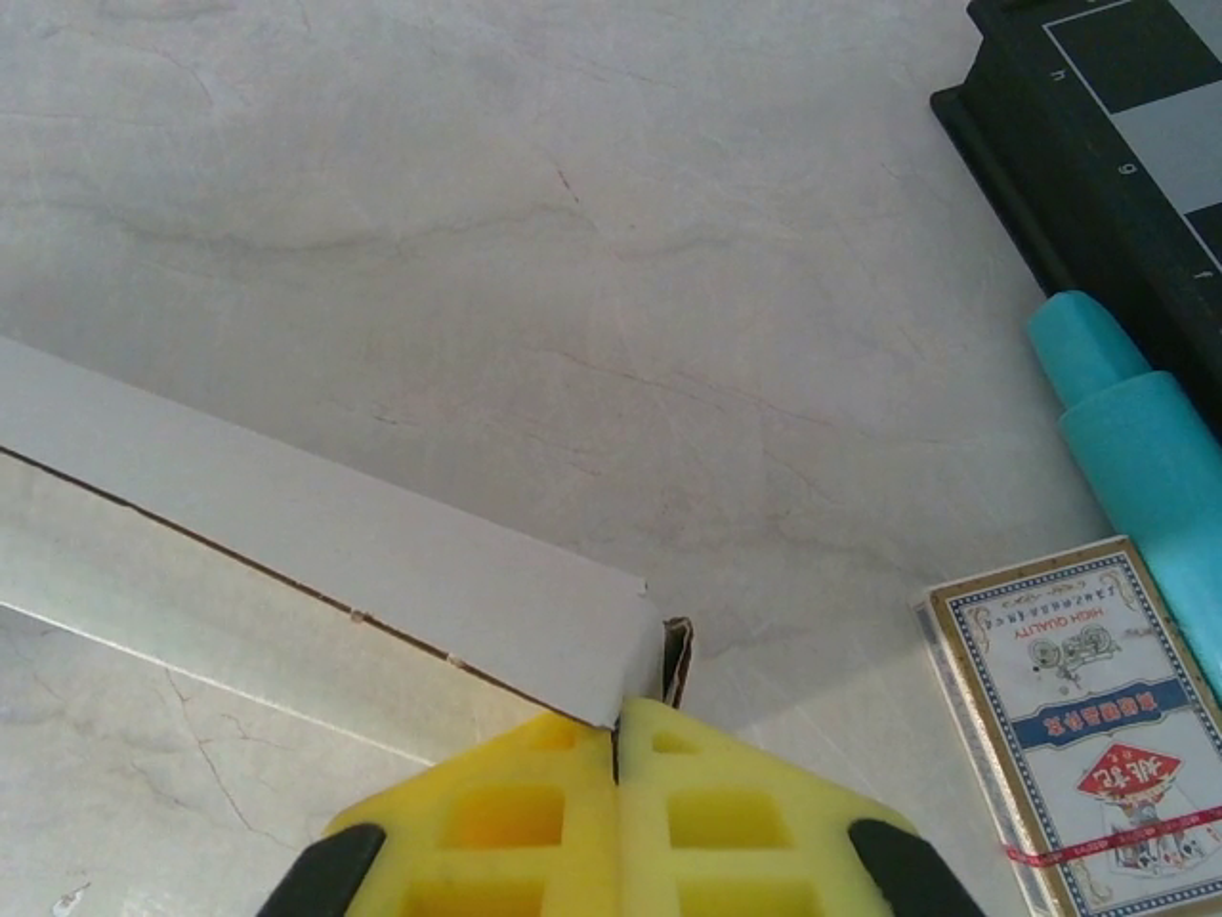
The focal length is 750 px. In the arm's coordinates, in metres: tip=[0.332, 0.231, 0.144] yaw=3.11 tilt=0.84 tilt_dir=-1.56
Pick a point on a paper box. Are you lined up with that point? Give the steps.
Paper box: pixel (382, 554)
Spot straight below the gripper: (637, 756)
Offset right in the image ≈ -0.029 m
Offset up in the image ≈ 0.023 m
Image right, in the arm's axes = (cos(yaw), sin(yaw)) = (cos(3.11), sin(3.11)) = (-1.000, 0.032)
Image up, in the arm's axes = (-sin(yaw), cos(yaw)) = (-0.032, -1.000)
Move = offset right × image right + offset up × image up = -0.029 × (-1.000, 0.032) + 0.023 × (-0.032, -1.000) = (0.028, -0.024) m
Target = tip + move = (0.332, 0.231) + (0.028, -0.024) = (0.360, 0.207) m
Length of the move = √(0.028² + (-0.024)²) = 0.037 m
Lined up (within 0.02 m)? 0.037 ≥ 0.02, so no
